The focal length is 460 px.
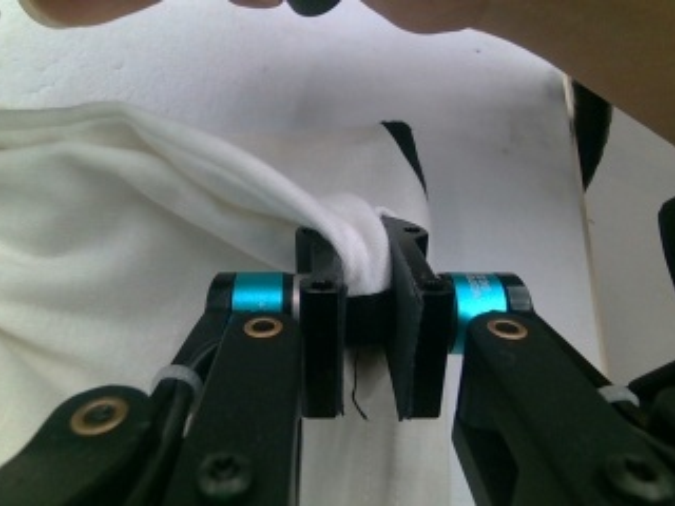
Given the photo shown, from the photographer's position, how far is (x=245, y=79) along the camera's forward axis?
19.3 centimetres

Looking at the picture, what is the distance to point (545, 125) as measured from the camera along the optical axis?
0.695 ft

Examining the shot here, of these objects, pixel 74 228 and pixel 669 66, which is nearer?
pixel 74 228

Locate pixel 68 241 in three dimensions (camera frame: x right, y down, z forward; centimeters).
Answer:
(-8.4, -0.4, 13.8)

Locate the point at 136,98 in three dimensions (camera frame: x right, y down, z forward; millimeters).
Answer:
(-80, -61, 177)

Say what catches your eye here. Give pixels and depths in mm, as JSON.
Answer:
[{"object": "forearm", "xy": [610, 64], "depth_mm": 161}, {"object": "cloth", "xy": [83, 262], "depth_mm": 136}]

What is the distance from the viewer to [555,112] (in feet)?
0.715

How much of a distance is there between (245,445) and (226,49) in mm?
190

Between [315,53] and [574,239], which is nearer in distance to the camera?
[574,239]

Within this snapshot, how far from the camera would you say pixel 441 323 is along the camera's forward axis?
0.080 m

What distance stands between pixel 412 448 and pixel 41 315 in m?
0.113

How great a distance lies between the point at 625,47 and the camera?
15.5 cm

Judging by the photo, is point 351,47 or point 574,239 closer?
point 574,239

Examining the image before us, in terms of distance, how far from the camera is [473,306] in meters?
0.084

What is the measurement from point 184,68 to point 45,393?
0.445 ft

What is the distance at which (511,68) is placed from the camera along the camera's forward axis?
0.228 m

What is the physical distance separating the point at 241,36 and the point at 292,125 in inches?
2.22

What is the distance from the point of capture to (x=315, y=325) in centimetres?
8.0
